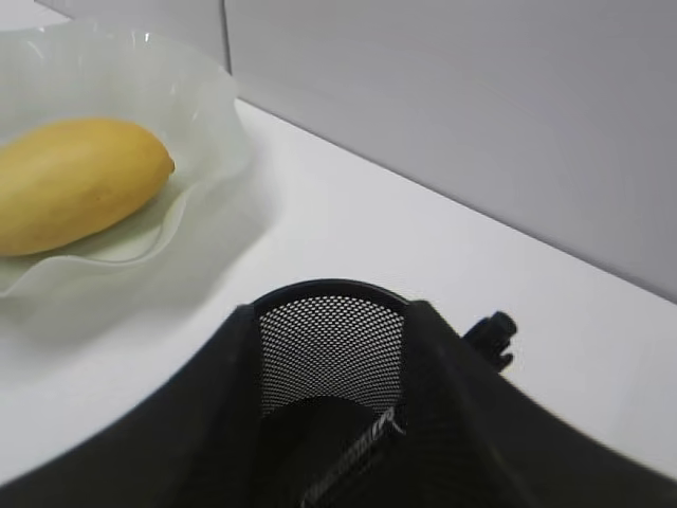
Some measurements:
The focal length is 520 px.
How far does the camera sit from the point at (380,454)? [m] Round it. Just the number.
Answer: 0.15
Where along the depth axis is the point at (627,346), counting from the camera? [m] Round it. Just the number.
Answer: 0.27
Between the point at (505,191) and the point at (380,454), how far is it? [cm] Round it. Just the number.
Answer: 20
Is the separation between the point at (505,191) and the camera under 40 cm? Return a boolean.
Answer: true
